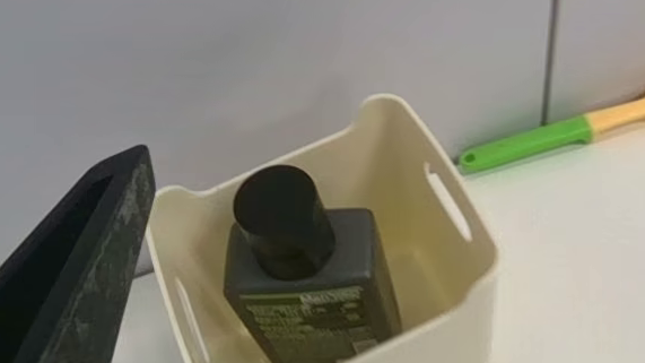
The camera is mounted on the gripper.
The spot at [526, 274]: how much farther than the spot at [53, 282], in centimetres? 29.0
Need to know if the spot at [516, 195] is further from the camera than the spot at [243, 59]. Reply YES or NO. YES
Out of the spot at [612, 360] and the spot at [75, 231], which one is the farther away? spot at [612, 360]
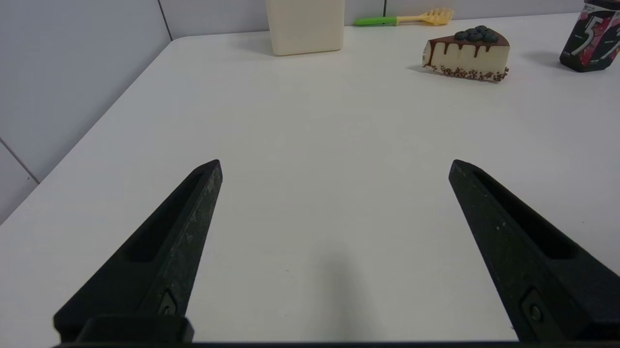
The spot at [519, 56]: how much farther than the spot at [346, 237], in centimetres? 21.7
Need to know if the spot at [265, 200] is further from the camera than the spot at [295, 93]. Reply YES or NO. NO
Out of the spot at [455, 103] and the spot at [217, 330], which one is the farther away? spot at [455, 103]
